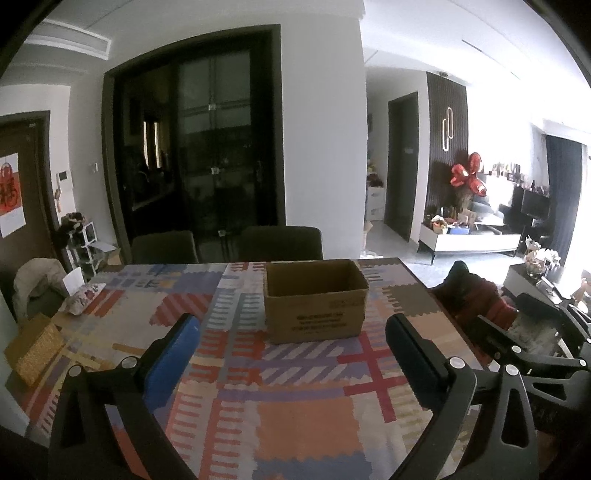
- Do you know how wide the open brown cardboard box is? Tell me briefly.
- roughly 22 centimeters
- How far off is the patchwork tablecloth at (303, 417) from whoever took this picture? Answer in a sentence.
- It's about 34 centimeters away.
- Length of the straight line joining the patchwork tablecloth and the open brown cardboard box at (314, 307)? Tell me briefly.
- Straight line: 24 centimeters.
